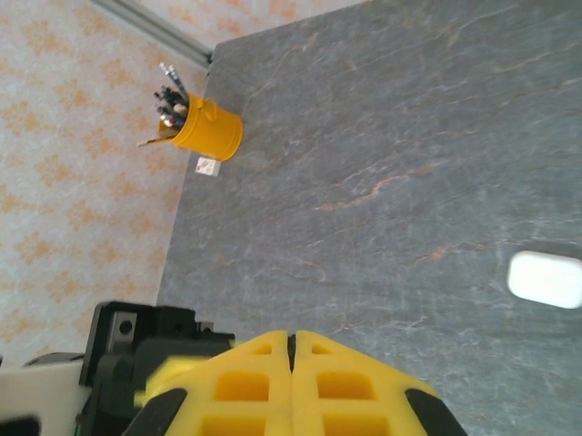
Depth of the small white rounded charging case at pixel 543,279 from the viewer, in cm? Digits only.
31.6
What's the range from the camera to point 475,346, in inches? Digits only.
14.1
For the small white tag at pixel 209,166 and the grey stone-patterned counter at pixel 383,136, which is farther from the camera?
small white tag
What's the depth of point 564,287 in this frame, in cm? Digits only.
30.5
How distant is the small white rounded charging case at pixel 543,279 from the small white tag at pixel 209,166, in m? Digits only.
0.552
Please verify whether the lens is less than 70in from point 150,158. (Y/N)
Y
